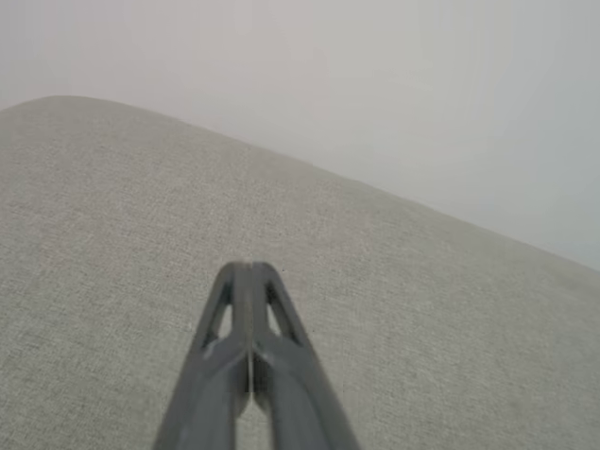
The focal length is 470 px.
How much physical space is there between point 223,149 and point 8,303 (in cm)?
27.6

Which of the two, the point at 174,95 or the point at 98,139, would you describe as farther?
the point at 174,95

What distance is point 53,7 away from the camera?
0.595m

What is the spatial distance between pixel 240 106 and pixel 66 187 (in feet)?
1.205

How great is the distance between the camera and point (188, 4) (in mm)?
587

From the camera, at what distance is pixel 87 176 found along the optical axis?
0.345 m

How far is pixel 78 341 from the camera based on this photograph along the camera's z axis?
22.2 centimetres

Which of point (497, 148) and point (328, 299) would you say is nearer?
point (328, 299)

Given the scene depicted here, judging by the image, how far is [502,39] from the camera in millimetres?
592

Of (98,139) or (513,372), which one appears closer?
(513,372)

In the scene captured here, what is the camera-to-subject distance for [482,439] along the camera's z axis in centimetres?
25.9

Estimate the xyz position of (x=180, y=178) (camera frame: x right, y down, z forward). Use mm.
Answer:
(-100, -40, 380)

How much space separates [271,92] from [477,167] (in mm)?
308

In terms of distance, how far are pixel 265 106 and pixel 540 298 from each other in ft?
1.362

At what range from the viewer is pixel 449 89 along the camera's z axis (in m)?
0.629

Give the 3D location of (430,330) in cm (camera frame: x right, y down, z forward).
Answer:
(8.3, 6.7, 31.5)

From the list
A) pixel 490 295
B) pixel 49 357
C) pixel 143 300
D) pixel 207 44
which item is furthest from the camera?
pixel 207 44

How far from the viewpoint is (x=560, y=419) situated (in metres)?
0.290

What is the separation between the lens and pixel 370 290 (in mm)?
328

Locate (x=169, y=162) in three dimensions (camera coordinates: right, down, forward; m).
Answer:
(-0.115, -0.056, 0.400)

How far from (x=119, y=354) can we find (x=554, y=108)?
0.624 meters

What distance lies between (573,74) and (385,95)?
0.229m

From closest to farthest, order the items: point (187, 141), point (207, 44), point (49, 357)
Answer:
1. point (49, 357)
2. point (187, 141)
3. point (207, 44)
